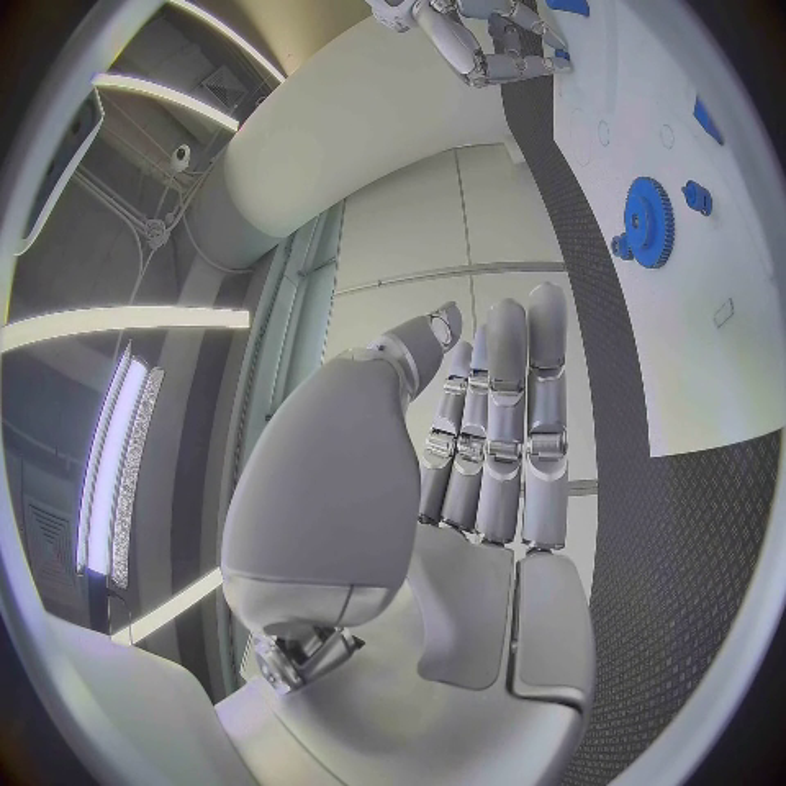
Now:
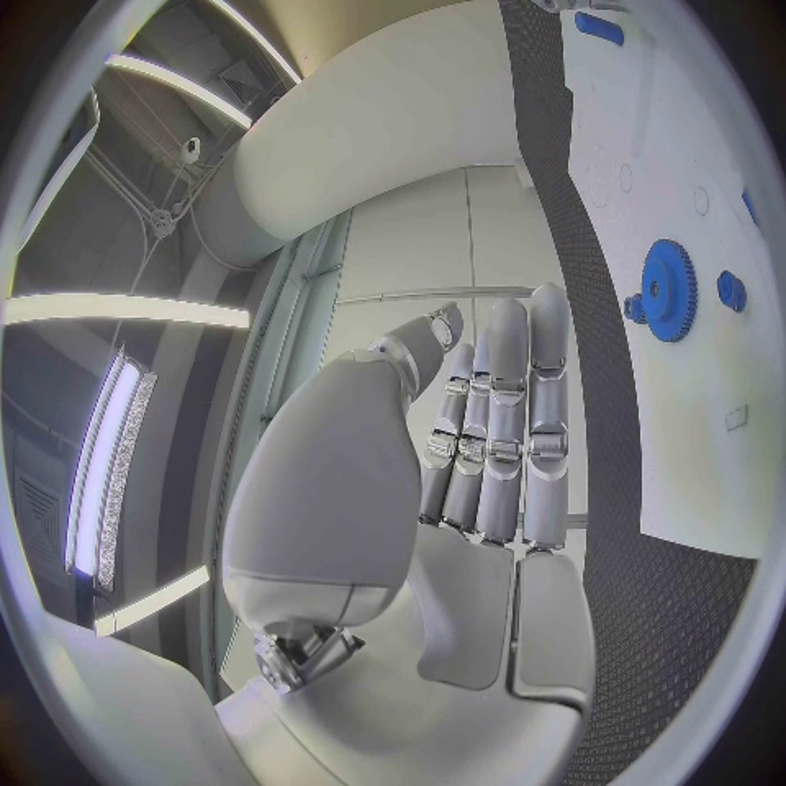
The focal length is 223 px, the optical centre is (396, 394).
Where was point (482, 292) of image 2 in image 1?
[479, 269]
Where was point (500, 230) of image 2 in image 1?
[493, 207]
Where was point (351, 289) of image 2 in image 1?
[348, 279]
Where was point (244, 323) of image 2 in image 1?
[244, 323]
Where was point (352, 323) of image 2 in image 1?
[352, 311]
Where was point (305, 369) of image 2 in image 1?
[307, 363]
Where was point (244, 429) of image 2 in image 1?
[250, 428]
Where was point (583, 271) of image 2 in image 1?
[574, 227]
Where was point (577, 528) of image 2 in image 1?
[583, 493]
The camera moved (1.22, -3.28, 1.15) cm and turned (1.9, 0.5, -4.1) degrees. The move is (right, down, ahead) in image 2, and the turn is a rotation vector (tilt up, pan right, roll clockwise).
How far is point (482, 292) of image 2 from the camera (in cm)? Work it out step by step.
Same point in image 1: (479, 269)
Lens distortion: too large to triangulate
Depth ~ 108.5 cm
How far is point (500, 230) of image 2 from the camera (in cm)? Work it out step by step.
Same point in image 1: (493, 207)
Lens distortion: too large to triangulate
Depth ~ 110.7 cm
